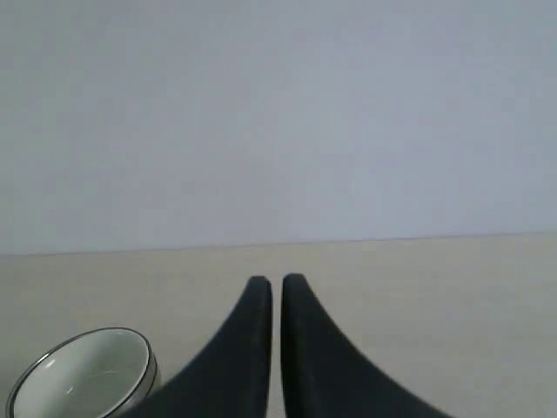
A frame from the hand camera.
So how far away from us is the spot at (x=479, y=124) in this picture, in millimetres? 628 mm
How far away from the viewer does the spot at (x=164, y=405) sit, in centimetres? 6.0 cm
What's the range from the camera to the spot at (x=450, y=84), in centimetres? 60.7 cm
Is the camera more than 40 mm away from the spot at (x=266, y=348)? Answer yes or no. yes
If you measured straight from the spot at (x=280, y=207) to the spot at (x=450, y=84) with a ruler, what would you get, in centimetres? 32.4 cm
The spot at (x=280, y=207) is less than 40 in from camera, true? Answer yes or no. yes
